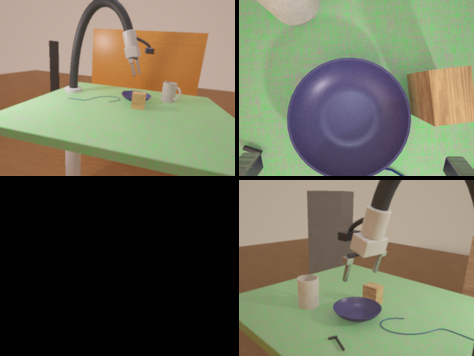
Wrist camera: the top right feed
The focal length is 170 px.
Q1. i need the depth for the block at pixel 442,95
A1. 16.1 centimeters

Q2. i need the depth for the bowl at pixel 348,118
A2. 22.1 centimeters

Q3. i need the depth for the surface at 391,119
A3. 21.4 centimeters

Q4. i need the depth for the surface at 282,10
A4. 17.4 centimeters

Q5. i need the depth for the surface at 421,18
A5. 22.4 centimeters

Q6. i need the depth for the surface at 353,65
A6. 20.1 centimeters

